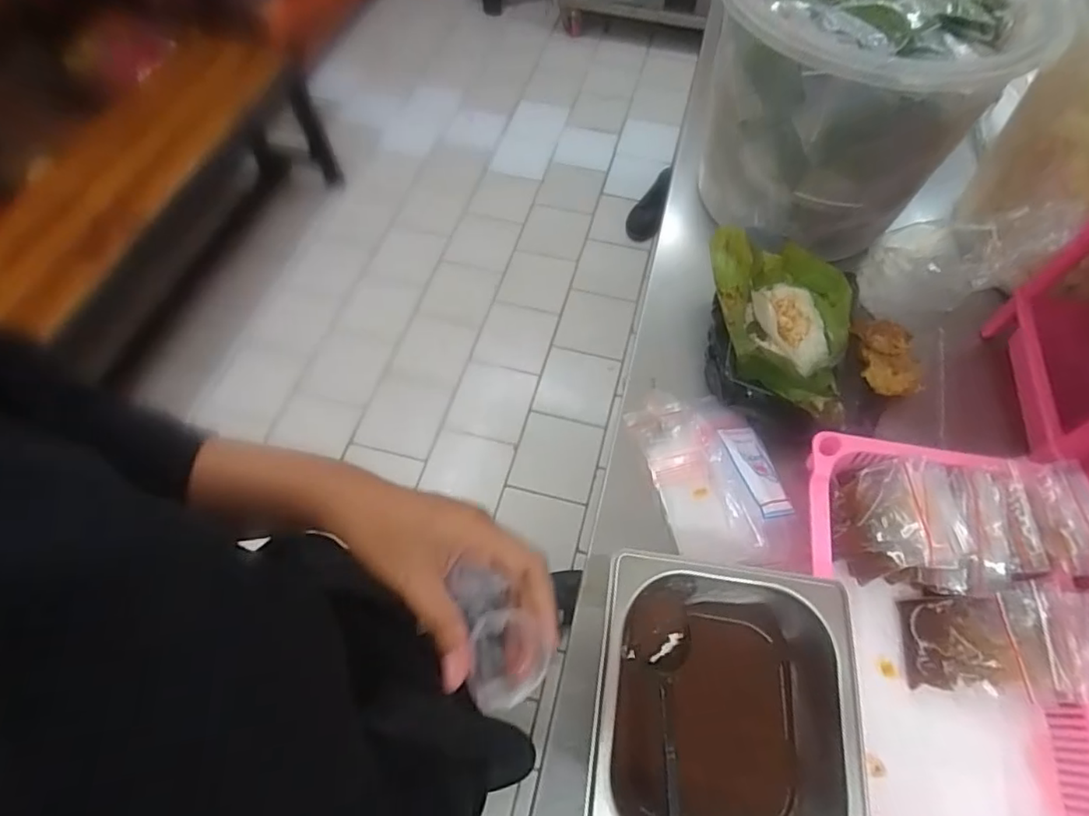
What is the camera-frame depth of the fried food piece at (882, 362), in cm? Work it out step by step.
Edges: (886, 320), (886, 398)
Actual size across the view ≈ 7.8 cm
Size in pixels = 398 - 320 = 78 px
Focal length ≈ 580 px
Depth = focal length × actual size / size in pixels = 580 × 7.8 / 78 = 58.0 cm
